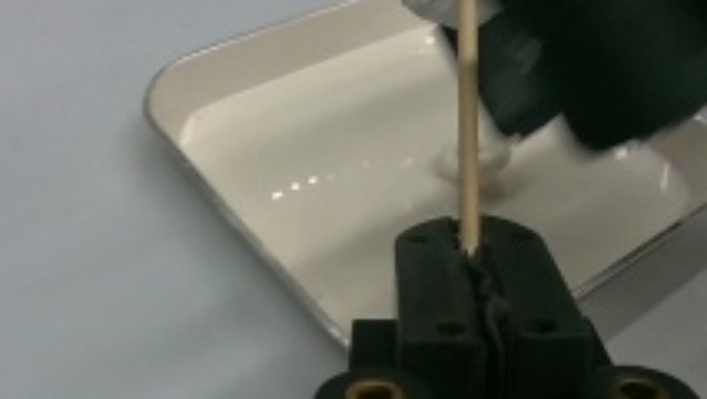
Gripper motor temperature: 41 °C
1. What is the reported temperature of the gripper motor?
41 °C
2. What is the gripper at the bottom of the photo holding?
A thin, light-brown stick
3. I want to know how far the point at (54, 48) is from the camera. [mm] Number only.
286
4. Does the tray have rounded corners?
Yes, the tray has rounded corners.
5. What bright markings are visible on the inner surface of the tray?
A row of small, bright spots
